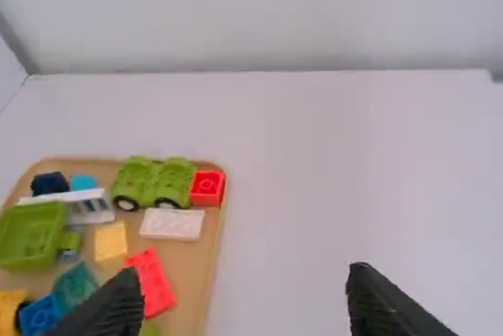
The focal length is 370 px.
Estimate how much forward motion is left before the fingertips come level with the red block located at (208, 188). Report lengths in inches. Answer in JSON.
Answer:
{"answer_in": 10.7}
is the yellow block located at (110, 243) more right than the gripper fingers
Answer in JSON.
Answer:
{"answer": false}
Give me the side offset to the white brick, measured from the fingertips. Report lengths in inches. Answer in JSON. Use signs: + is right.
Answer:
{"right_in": -3.0}
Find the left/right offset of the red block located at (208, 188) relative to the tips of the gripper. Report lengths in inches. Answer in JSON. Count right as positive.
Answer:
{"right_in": -1.5}
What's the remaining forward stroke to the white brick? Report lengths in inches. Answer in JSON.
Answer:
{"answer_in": 9.6}
